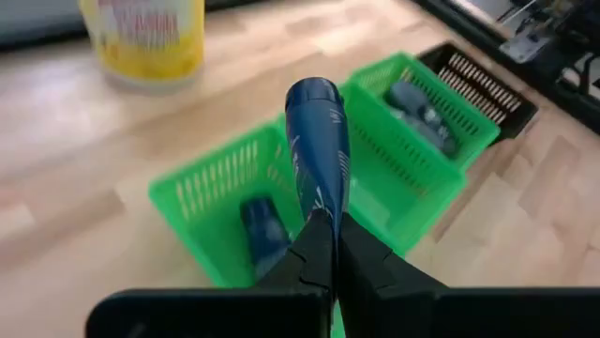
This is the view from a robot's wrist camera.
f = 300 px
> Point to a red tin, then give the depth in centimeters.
I'd need a view that shows the red tin, and this one doesn't.
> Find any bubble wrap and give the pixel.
This photo doesn't show any bubble wrap.
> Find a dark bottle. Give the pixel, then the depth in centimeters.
(265, 230), 23.0 cm
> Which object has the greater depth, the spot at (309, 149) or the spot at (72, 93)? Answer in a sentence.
Of the spot at (309, 149) and the spot at (72, 93), the more remote from the camera is the spot at (72, 93).
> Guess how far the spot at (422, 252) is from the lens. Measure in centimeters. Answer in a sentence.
The spot at (422, 252) is at a depth of 30.8 cm.
